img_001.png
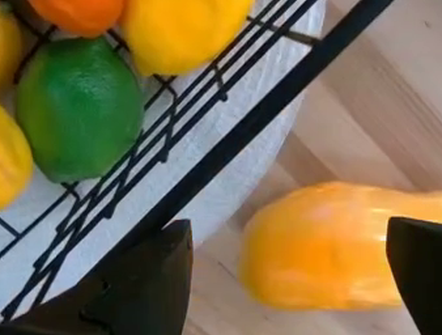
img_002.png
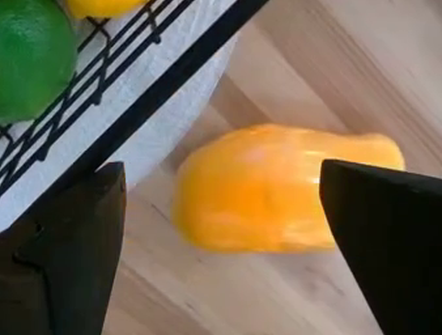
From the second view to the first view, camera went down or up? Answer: Up
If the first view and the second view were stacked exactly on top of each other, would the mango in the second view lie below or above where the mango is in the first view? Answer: Above
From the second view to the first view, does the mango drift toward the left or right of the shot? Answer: Right
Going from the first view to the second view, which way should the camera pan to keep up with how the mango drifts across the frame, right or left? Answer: Left
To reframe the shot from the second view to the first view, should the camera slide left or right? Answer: Left
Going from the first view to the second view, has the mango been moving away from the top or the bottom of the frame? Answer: The bottom
